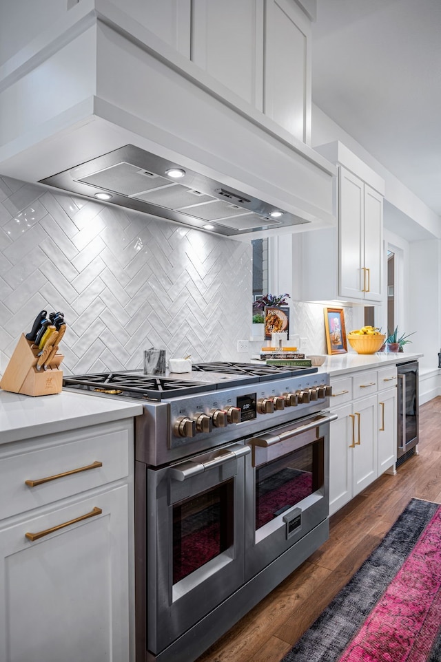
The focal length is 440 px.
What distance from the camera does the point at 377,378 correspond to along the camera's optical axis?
3.07 m

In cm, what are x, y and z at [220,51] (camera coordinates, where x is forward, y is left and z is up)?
(176, 0, 113)

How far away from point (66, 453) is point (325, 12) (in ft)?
9.08

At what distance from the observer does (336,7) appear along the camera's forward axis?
248 cm

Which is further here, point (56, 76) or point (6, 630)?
point (56, 76)

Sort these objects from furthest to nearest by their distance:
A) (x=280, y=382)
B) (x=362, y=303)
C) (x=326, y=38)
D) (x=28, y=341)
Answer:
(x=362, y=303) > (x=326, y=38) > (x=280, y=382) > (x=28, y=341)

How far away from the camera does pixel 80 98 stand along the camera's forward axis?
1.25 meters

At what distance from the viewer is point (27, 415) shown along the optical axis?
1131 millimetres

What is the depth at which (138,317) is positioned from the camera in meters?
2.12

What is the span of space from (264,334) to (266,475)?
154 cm

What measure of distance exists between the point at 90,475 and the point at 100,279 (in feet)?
3.30

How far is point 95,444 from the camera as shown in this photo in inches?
46.6

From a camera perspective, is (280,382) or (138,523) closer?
(138,523)

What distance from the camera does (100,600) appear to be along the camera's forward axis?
120 centimetres

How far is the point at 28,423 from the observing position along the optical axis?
1039mm

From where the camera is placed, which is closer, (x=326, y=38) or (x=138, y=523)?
(x=138, y=523)

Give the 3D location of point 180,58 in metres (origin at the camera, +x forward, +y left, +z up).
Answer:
(1.46, 0.14, 0.92)

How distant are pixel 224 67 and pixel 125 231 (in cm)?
82

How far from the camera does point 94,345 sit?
1.92 metres

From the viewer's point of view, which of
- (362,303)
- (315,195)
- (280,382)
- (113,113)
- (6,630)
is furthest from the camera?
(362,303)

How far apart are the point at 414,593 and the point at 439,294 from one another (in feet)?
19.6

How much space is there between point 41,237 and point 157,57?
2.59 ft

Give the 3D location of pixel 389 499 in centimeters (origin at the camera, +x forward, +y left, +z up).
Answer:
(294, -114, -114)
